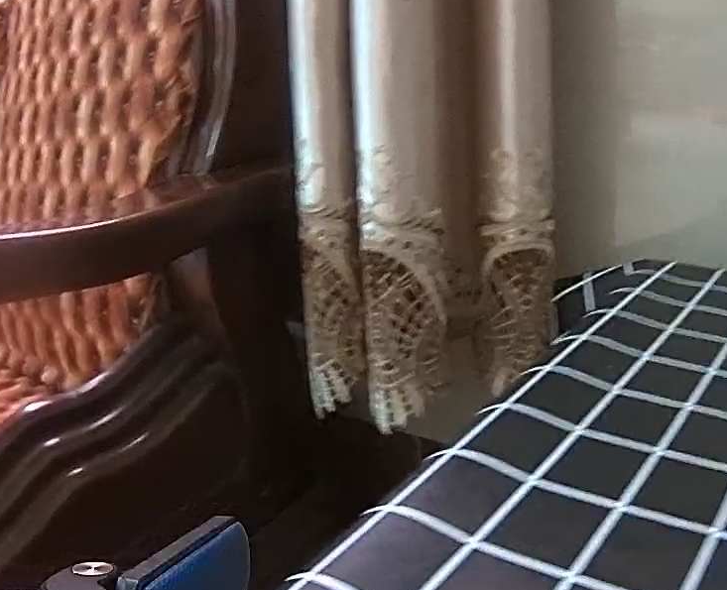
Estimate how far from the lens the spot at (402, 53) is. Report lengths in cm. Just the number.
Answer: 53.8
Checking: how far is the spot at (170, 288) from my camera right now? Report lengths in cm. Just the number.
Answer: 69.1
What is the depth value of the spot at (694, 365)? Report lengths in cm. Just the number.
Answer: 37.9
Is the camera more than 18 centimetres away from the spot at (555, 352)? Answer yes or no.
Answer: yes
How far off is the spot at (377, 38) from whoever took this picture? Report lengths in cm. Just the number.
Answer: 53.4
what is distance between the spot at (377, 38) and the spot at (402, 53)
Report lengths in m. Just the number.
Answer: 0.022
